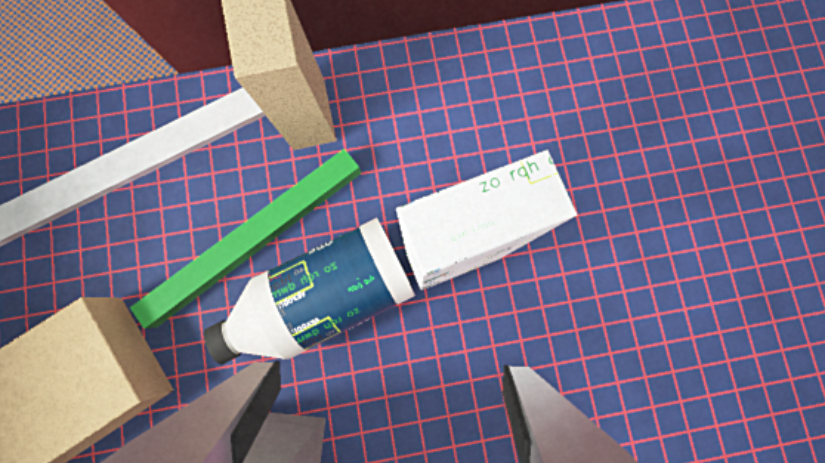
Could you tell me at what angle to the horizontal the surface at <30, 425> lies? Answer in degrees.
0°
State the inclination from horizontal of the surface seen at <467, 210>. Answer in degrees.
0°
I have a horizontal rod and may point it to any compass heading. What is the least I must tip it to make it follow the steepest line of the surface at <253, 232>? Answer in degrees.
1°
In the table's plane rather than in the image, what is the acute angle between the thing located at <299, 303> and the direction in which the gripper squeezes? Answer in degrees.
27°
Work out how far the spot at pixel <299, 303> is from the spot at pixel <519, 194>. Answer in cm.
19.9 centimetres
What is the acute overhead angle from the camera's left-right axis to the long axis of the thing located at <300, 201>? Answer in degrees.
38°
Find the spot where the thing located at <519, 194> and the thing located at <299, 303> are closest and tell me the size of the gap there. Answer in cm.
0.7 centimetres
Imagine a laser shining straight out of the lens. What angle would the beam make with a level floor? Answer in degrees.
82°
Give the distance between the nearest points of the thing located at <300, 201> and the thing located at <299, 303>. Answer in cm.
2.7 centimetres
